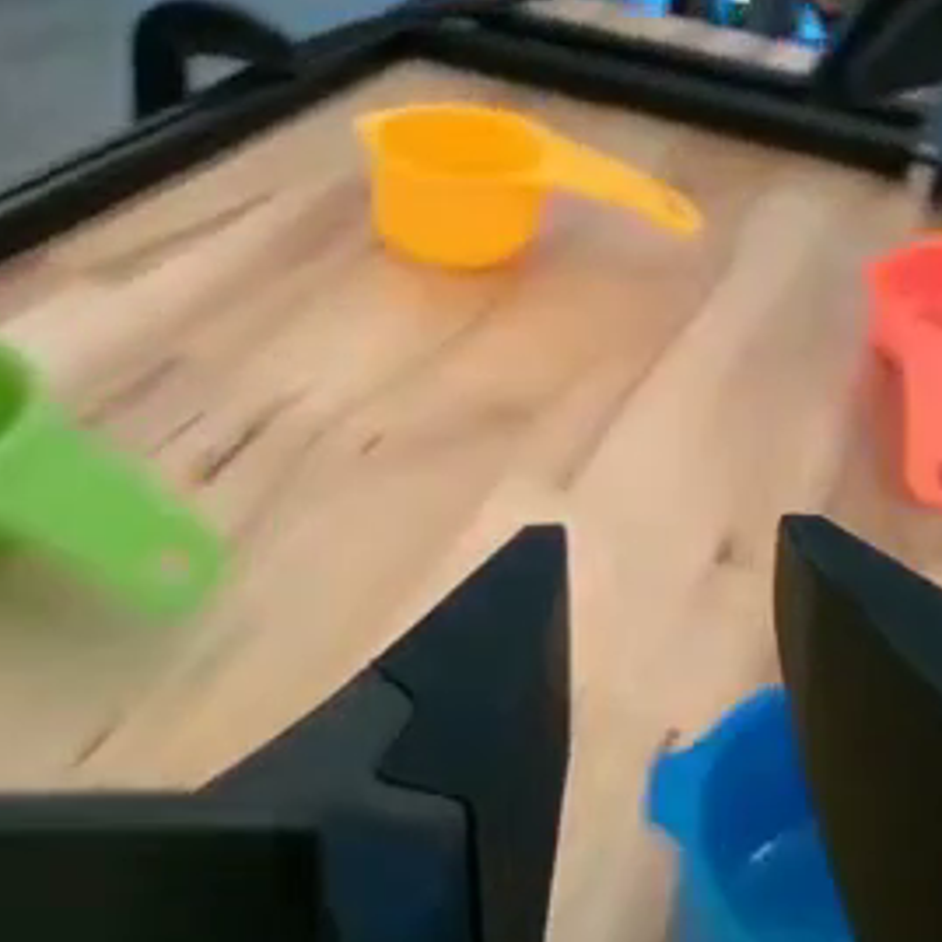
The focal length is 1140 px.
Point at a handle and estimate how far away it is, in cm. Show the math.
Location: (590, 173)
Edge pixels: (541, 158), (700, 213)
Size in the image = √((700 - 541)² + (213 - 158)²) = 168 px
True size ≈ 7.0 cm
Depth = focal length · true size / size in the image = 1140 · 7.0 / 168 = 47.5 cm
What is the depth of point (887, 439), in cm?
40.4
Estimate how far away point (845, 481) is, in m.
0.38
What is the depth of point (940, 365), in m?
0.40
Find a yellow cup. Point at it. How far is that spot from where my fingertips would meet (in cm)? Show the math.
Where the fingertips would meet: at (669, 571), depth ≈ 11.0 cm
Yellow cup: at (463, 162), depth ≈ 48.9 cm
Forward = object depth - fingertip depth = 48.9 - 11.0 = 37.9 cm
Right of the fingertips ≈ -5.3 cm
Down from the fingertips ≈ -11.0 cm
Straight-line distance = √(forward² + right² + down²) = √(37.9² + (-5.3)² + (-11.0)²) = 39.8 cm
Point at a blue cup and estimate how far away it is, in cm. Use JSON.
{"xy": [730, 800], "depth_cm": 24.1}
